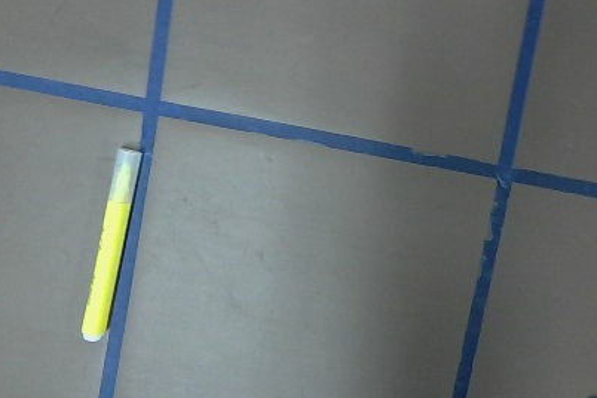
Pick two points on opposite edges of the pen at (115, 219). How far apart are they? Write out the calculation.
True size ≈ 13.4 cm
Edge pixels: (91, 341), (130, 149)
Size in pixels = √((130 − 91)² + (341 − 149)²) = 196 px
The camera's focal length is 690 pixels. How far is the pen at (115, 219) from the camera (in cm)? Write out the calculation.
Depth = focal length × true size / size in pixels = 690 × 13.4 / 196 = 47.2 cm
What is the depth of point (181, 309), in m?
0.478
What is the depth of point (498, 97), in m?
0.459
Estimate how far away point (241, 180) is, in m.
0.467
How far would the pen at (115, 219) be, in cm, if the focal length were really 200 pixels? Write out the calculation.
Depth = focal length × true size / size in pixels = 200 × 13.4 / 196 = 13.7 cm
